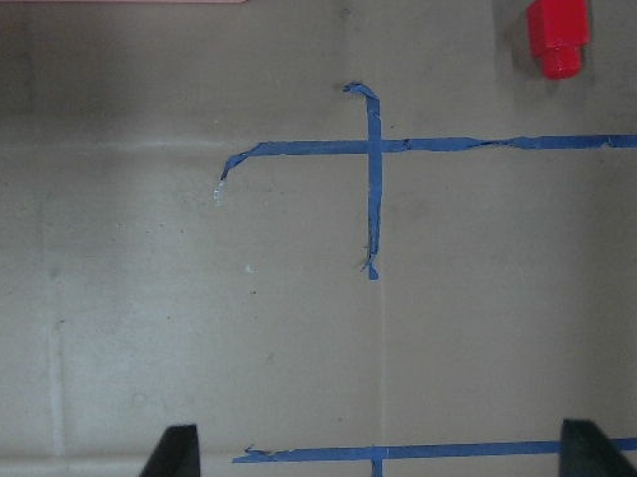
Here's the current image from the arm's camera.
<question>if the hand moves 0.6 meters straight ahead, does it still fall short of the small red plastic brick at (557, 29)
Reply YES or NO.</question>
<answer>NO</answer>
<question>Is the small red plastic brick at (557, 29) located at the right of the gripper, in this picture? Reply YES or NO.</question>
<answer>YES</answer>
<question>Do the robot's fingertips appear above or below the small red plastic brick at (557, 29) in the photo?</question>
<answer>below</answer>
